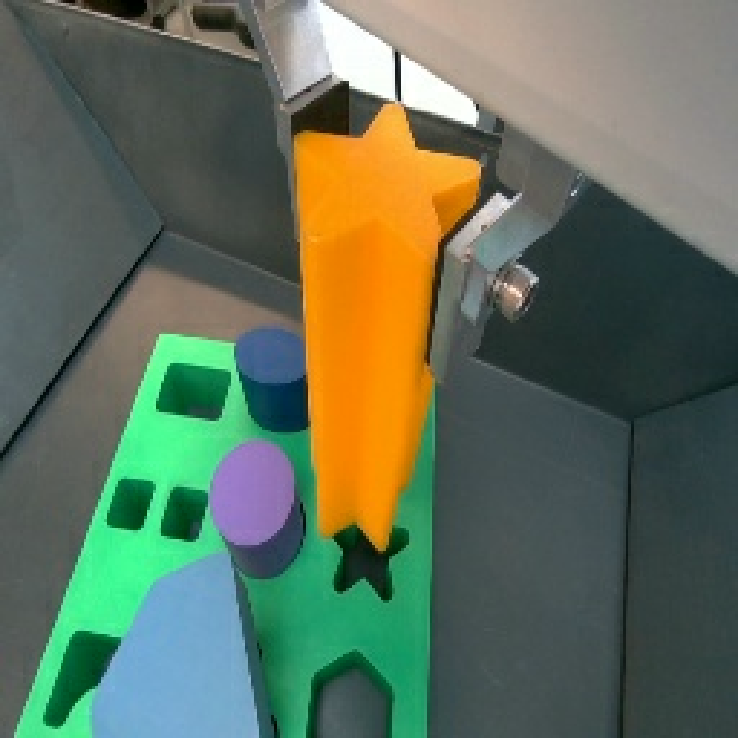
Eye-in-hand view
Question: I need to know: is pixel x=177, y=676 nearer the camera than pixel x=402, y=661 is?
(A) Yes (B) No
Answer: (A) Yes

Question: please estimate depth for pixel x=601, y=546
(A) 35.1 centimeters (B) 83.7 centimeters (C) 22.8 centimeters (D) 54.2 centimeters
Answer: (A) 35.1 centimeters

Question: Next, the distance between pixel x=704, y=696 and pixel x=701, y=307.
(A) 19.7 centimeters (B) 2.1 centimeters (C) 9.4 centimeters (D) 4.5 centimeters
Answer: (A) 19.7 centimeters

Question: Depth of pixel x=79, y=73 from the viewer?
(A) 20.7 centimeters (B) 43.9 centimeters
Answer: (B) 43.9 centimeters

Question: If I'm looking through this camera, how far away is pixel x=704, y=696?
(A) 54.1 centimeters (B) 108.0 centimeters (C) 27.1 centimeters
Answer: (C) 27.1 centimeters

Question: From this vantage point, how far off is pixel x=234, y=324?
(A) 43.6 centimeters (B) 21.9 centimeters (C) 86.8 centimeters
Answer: (A) 43.6 centimeters

